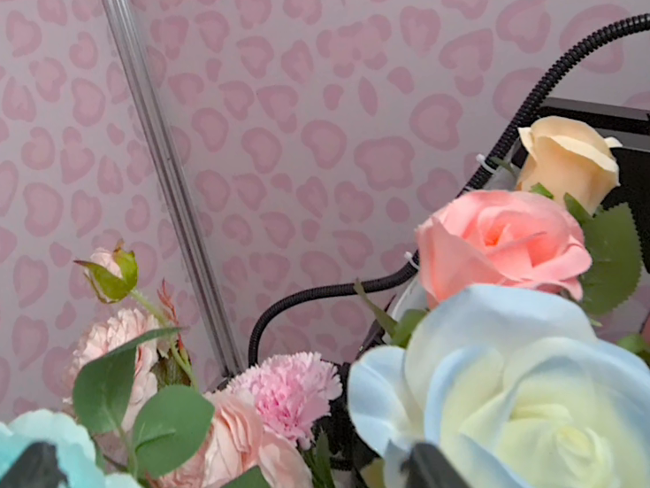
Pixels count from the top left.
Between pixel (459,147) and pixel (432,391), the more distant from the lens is pixel (459,147).
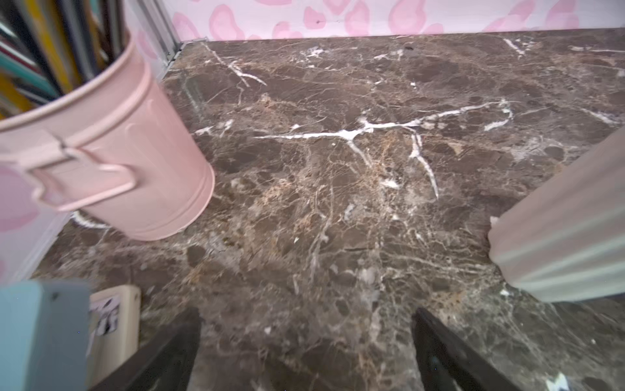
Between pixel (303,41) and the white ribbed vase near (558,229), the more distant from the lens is pixel (303,41).
